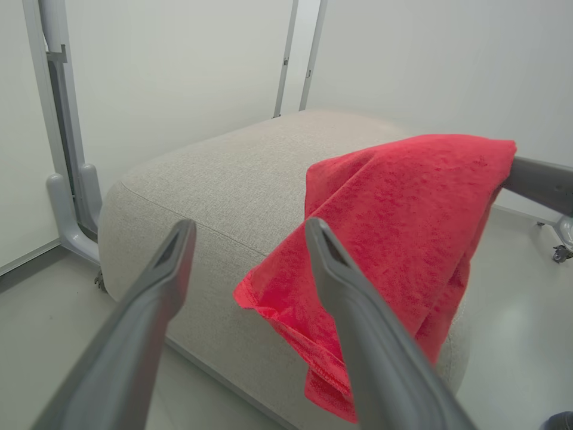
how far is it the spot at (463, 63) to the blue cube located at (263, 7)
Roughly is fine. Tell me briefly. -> This photo doesn't show any blue cube.
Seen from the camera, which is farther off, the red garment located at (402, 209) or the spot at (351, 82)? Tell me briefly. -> The spot at (351, 82) is the farther one.
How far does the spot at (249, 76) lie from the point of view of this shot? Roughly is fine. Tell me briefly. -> The camera is 46 in from the spot at (249, 76).
